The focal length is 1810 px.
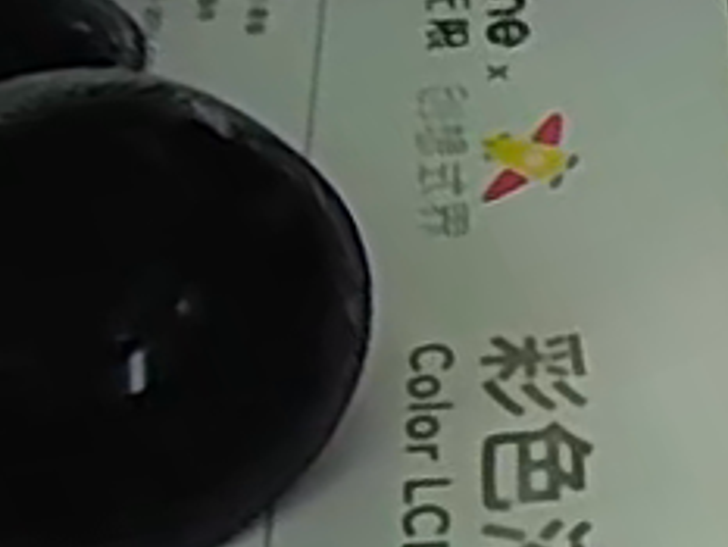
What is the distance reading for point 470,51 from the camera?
11.56 inches

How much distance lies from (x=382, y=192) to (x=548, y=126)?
2.8 centimetres

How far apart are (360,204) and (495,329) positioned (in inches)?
1.32

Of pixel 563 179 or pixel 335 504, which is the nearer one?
pixel 335 504

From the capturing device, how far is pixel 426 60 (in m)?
0.294

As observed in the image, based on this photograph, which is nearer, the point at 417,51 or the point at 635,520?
the point at 635,520

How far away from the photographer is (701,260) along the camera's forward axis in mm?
257

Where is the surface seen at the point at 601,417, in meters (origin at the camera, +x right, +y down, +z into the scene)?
(0.031, 0.019, 0.239)

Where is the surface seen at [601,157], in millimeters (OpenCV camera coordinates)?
(36, -18, 273)

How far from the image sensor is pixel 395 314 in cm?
25.4

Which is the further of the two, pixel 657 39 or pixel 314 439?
pixel 657 39

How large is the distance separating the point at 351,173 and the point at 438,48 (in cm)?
3.1

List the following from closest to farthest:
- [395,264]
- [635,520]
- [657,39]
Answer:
[635,520]
[395,264]
[657,39]

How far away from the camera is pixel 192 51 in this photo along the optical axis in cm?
30.2

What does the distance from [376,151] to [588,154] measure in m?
0.032

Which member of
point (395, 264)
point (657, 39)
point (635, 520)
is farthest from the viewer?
point (657, 39)

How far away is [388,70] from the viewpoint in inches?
11.52

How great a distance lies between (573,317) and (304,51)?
0.074m

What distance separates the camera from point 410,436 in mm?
240

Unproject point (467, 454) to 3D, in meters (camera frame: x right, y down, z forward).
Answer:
(0.013, 0.024, 0.237)

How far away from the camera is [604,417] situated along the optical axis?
0.239 metres

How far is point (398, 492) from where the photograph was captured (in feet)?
0.768
